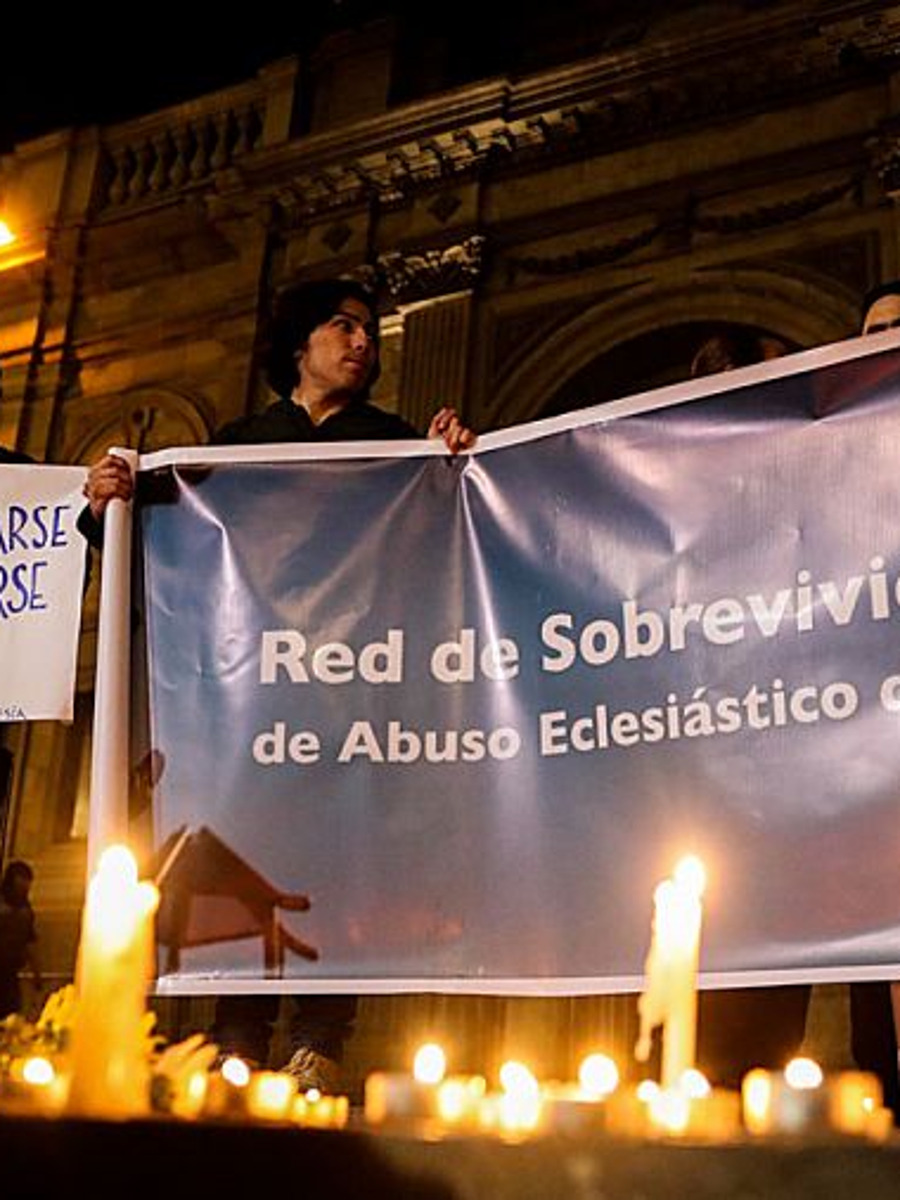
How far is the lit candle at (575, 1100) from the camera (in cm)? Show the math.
Edges: (592, 1053), (592, 1134)
Physical span: about 6.3 cm
Span in pixels = 1134 - 1053 = 81 px
Focal length: about 1460 px
Depth = focal length * physical span / span in pixels = 1460 * 6.3 / 81 = 113.6 cm
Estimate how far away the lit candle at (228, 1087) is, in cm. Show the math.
Edges: (227, 1055), (227, 1119)
Physical span: about 6.6 cm
Span in pixels = 1119 - 1055 = 64 px
Depth = focal length * physical span / span in pixels = 1460 * 6.6 / 64 = 150.6 cm
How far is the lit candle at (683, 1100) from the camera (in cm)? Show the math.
Edges: (640, 1108), (740, 1108)
Physical span: about 7.7 cm
Span in pixels = 740 - 640 = 100 px
Depth = focal length * physical span / span in pixels = 1460 * 7.7 / 100 = 112.4 cm
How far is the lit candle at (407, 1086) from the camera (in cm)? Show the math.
Edges: (364, 1084), (443, 1084)
Physical span: about 6.9 cm
Span in pixels = 443 - 364 = 79 px
Depth = focal length * physical span / span in pixels = 1460 * 6.9 / 79 = 127.5 cm
